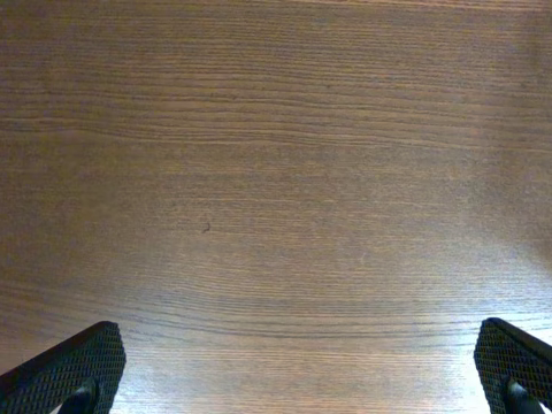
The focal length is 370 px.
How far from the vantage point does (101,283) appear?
0.323m

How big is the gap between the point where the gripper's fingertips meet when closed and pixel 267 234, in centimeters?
21.3

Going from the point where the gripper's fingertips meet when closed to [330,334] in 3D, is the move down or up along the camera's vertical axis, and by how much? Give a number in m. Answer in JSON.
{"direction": "down", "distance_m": 0.075}

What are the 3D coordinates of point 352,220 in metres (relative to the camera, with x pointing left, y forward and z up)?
(-0.063, 0.300, -0.011)

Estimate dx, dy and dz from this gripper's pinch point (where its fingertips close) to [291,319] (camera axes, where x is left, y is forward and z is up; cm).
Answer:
(-0.8, 22.2, -6.1)

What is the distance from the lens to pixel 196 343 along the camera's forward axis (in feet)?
1.069

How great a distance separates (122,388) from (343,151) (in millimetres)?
281

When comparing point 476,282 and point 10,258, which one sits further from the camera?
point 10,258

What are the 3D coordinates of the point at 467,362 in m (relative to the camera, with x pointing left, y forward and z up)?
(-0.168, 0.313, -0.137)

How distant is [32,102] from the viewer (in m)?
0.303

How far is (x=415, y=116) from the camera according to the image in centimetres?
28.5

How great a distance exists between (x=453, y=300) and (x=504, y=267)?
5.0 cm

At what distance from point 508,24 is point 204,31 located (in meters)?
0.231

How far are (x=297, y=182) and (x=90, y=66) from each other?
182 mm

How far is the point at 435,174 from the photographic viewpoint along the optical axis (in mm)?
290

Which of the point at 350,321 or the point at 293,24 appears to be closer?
the point at 293,24

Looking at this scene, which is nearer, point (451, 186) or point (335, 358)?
point (451, 186)

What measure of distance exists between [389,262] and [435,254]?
0.039m

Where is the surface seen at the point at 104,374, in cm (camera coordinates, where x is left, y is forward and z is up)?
(4.0, 9.0, -3.9)

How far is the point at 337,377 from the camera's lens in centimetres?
32.3

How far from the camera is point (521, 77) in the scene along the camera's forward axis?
0.274m

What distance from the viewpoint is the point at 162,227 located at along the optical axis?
1.023 ft

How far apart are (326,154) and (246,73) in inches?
3.44

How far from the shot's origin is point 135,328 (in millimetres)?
327

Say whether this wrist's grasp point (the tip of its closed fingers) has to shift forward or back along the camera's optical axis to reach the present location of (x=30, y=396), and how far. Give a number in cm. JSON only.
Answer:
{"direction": "back", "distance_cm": 2.8}
